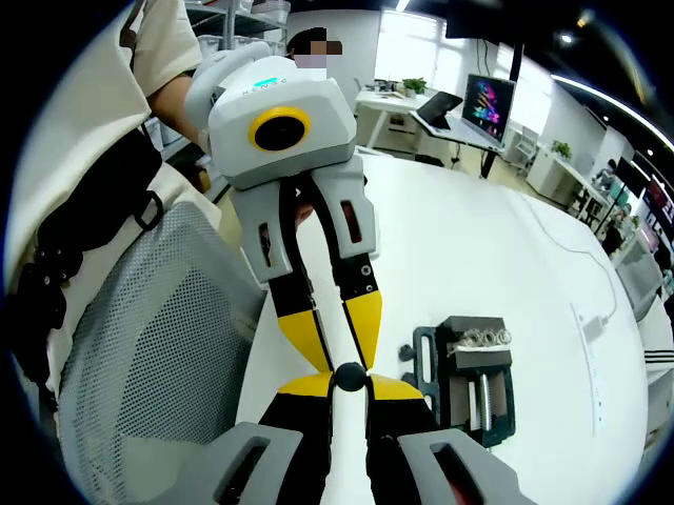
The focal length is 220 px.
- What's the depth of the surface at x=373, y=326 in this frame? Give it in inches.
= 4.9
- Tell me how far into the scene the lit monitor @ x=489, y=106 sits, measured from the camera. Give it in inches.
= 19.7
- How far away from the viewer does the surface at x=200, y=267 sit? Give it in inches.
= 8.0
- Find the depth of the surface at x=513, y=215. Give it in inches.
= 18.0
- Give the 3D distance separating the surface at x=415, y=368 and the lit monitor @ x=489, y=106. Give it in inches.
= 32.8
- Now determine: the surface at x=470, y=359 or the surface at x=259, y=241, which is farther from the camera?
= surface at x=470, y=359
